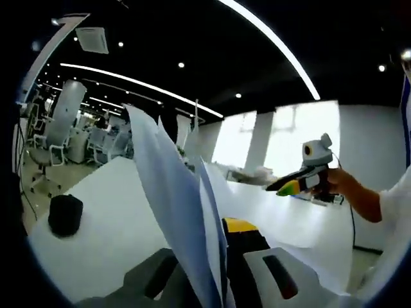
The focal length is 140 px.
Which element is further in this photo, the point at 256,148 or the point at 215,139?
the point at 215,139

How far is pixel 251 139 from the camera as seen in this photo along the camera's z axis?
373.9 cm

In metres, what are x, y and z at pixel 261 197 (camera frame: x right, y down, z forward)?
(0.293, 0.287, 0.843)

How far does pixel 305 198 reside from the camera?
3.636ft

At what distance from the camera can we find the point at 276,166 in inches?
113.23

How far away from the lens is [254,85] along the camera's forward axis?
2.935 meters

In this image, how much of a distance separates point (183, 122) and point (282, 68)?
4.889m

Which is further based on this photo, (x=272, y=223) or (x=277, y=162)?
(x=277, y=162)

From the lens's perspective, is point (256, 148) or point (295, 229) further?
point (256, 148)

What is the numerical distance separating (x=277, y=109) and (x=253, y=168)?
68.12 inches

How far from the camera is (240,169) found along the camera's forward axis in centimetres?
376.8

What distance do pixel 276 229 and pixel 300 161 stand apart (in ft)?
8.449

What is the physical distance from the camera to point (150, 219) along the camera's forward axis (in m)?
0.231

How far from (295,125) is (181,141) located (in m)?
4.831

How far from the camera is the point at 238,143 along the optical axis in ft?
13.729

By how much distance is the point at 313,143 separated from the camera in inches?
10.28

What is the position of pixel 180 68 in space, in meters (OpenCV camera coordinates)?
(-0.977, -2.204, 2.886)

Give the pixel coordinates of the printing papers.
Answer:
(173, 192)
